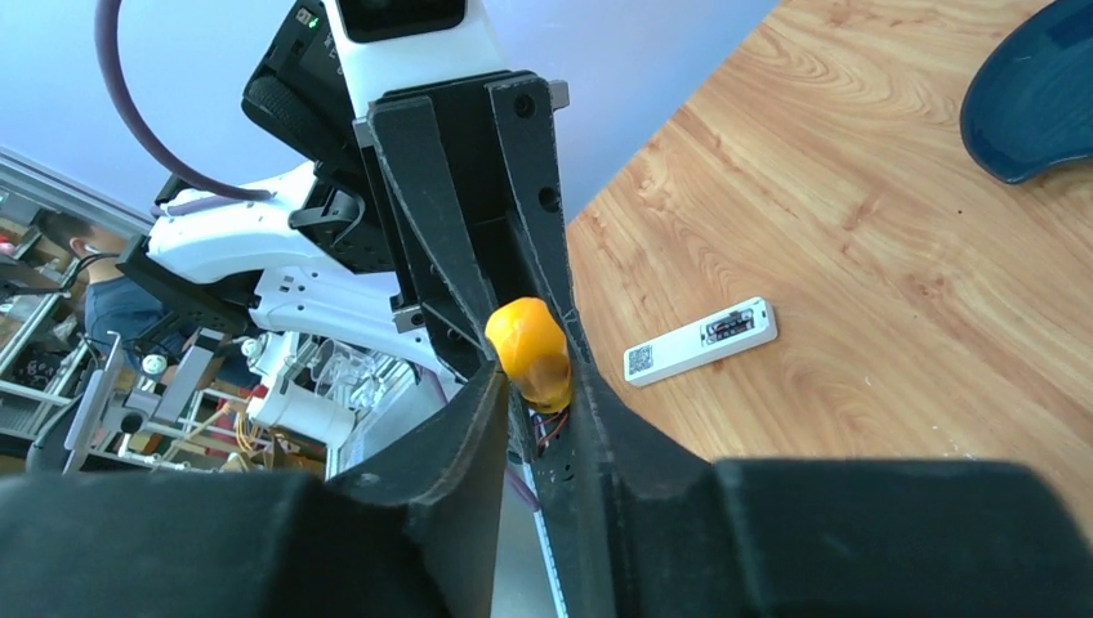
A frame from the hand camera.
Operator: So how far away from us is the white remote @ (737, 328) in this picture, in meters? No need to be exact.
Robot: Depth: 0.47 m.
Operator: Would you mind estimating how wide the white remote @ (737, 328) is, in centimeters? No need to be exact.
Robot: Roughly 4 cm.
